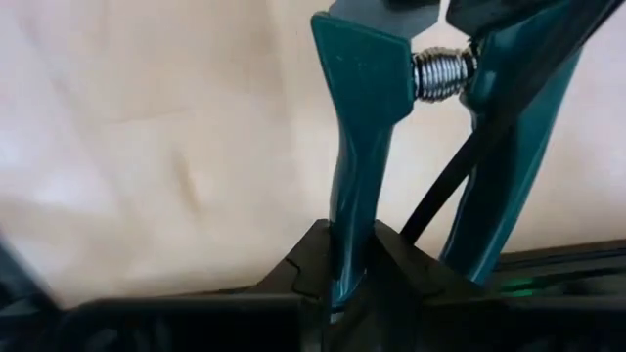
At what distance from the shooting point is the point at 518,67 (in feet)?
0.214

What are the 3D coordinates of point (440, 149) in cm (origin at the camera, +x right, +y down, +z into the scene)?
(6.9, -1.5, 17.2)

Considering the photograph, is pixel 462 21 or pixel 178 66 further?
pixel 178 66

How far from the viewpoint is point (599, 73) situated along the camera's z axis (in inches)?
5.98

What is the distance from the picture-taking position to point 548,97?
0.229 ft

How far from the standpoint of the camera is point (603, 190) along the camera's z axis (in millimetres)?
189

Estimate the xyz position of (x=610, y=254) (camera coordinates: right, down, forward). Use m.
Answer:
(0.199, 0.052, 0.210)

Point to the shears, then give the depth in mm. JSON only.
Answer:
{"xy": [343, 230], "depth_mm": 88}

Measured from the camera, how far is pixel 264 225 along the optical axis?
19.8 cm

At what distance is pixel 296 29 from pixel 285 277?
0.114 metres

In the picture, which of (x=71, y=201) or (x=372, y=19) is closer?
(x=372, y=19)

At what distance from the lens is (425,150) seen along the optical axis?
0.172 meters

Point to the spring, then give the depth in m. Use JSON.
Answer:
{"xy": [440, 72], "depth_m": 0.067}

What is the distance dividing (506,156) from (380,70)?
40 millimetres

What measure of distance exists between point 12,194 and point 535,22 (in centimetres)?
25.6

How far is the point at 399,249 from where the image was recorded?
0.080 meters

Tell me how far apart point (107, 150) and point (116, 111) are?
0.081ft

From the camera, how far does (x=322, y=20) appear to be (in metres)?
0.063

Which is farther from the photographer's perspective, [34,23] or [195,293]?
[195,293]
